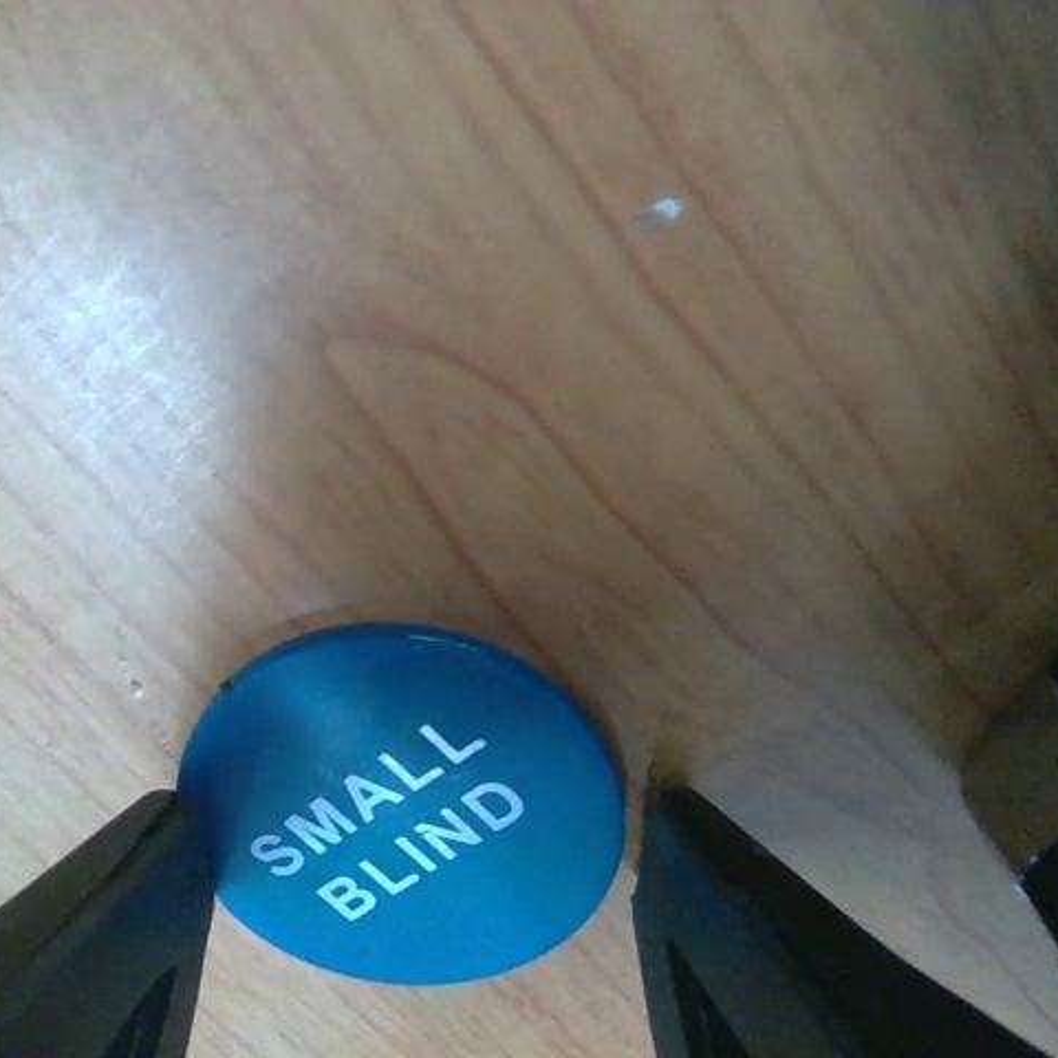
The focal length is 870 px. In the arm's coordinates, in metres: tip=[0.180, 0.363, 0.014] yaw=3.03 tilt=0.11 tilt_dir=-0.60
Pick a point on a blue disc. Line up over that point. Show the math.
Blue disc: pixel (406, 803)
Where the gripper would land: (420, 833)
Offset right in the image ~ -0.001 m
Offset up in the image ~ 0.006 m
Image right, in the arm's axes = (cos(yaw), sin(yaw)) = (cos(3.03), sin(3.03)) = (-0.994, 0.111)
Image up, in the arm's axes = (-sin(yaw), cos(yaw)) = (-0.111, -0.994)
Move = offset right * image right + offset up * image up = -0.001 * (-0.994, 0.111) + 0.006 * (-0.111, -0.994) = (0.000, -0.006) m
Goal = tip + move = (0.180, 0.363) + (0.000, -0.006) = (0.180, 0.357) m
Length of the move = sqrt(0.000**2 + (-0.006)**2) = 0.006 m
Lined up before the move (within 0.02 m)? 0.006 < 0.02, so yes
